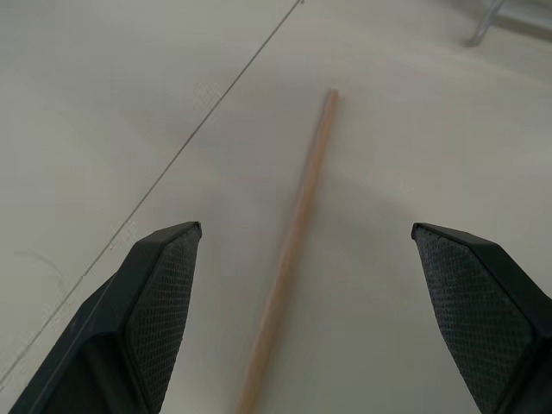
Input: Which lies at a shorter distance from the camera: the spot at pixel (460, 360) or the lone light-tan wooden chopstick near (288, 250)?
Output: spot at pixel (460, 360)
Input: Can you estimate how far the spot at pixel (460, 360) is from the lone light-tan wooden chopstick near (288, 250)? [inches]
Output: 2.8
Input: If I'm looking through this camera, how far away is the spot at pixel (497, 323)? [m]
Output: 0.065
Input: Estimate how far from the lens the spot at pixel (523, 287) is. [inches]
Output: 2.5
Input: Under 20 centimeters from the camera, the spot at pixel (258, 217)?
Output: yep
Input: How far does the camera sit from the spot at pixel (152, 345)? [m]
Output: 0.066
